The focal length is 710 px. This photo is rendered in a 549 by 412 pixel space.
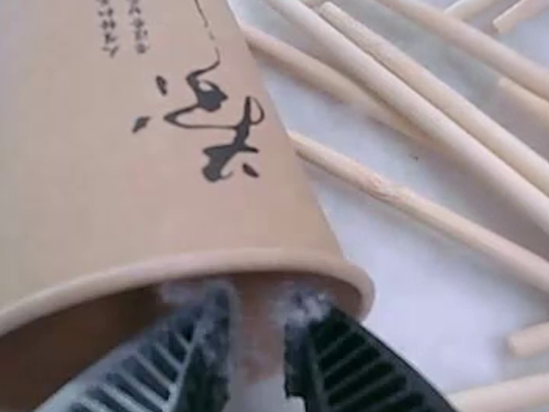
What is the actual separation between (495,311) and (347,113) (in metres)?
0.050

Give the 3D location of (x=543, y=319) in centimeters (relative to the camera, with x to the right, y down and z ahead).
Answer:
(5.0, 2.1, 13.6)

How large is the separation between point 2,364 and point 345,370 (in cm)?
5.9

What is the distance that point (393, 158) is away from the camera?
148 mm

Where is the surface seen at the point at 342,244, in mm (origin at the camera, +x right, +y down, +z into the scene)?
(14, 8, 148)

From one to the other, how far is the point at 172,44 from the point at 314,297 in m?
0.046

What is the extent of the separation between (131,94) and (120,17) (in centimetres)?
1.7

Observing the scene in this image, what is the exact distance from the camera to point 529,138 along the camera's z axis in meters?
0.141

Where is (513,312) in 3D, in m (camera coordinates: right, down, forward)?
(0.045, 0.020, 0.138)

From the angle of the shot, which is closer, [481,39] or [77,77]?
[77,77]

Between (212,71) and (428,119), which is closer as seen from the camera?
(212,71)

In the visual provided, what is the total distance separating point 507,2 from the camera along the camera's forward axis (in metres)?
0.148

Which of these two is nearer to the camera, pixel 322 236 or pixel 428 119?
pixel 322 236

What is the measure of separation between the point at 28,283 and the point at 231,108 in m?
0.040

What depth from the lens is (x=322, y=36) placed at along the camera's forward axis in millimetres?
154

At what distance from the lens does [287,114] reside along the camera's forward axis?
6.14 inches

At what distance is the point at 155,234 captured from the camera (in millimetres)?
93

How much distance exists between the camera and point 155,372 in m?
0.098

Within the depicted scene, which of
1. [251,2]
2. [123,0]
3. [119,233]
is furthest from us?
[251,2]

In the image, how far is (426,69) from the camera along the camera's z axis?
14.8 centimetres

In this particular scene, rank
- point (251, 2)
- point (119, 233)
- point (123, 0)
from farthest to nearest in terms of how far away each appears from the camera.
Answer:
point (251, 2), point (123, 0), point (119, 233)

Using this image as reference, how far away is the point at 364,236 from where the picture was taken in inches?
5.79
